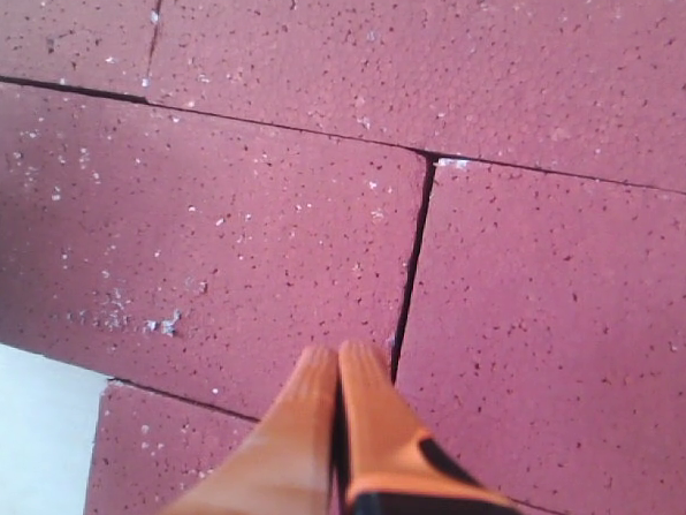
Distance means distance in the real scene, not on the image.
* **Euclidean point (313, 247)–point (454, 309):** 6.0 cm
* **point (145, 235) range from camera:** 24.7 cm
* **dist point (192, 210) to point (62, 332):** 8.5 cm
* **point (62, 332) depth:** 26.0 cm
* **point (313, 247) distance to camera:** 22.9 cm
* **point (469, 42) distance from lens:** 21.0 cm
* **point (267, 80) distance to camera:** 22.9 cm
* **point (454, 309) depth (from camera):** 21.6 cm
